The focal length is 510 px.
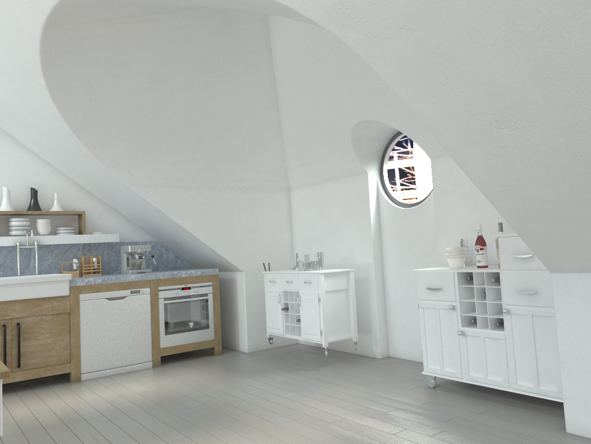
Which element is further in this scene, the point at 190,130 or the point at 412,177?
the point at 412,177

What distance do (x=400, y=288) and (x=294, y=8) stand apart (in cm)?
347

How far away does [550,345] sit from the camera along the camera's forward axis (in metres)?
3.22

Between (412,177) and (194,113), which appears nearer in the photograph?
(194,113)

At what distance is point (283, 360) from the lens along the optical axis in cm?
527

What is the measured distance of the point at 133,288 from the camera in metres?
5.25

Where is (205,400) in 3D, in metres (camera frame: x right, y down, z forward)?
(-0.70, 1.51, 3.97)

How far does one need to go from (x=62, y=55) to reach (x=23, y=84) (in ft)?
2.40

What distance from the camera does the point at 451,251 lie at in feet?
13.1

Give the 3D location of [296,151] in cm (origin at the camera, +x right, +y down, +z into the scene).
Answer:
(1, -60, 565)

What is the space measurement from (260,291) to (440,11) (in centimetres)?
451

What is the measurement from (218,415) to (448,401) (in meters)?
1.63

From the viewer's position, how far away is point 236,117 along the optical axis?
5.12 metres

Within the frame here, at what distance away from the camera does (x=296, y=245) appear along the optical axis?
246 inches

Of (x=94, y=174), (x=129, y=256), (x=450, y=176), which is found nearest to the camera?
(x=450, y=176)

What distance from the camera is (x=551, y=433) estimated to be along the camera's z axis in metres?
2.92

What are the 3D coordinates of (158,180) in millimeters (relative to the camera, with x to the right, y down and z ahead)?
(-1431, -277, 5340)

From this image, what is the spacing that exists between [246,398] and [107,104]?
2.73m

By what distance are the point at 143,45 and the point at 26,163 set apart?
101 inches

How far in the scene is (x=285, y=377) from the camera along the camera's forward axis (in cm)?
455

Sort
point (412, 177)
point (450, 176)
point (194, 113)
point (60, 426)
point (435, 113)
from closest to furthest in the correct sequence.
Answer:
point (435, 113) < point (60, 426) < point (450, 176) < point (194, 113) < point (412, 177)

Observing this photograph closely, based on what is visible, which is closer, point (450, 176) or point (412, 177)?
point (450, 176)

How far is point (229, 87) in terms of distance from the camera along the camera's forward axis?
4760 millimetres
